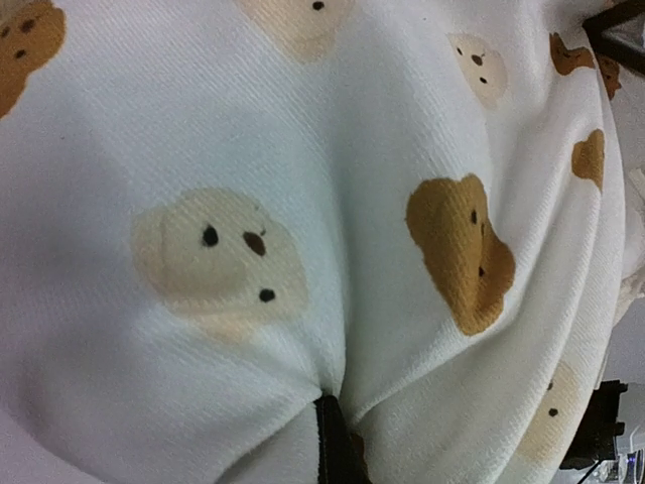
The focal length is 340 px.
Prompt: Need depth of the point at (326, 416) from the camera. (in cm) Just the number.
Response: 7.9

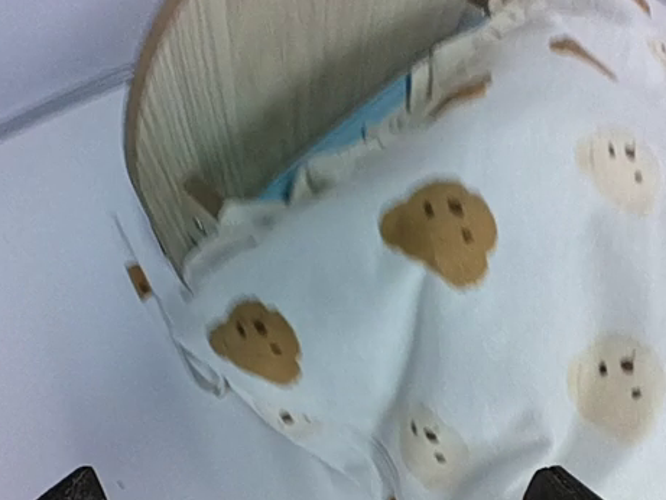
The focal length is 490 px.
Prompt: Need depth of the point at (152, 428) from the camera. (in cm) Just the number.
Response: 30.6

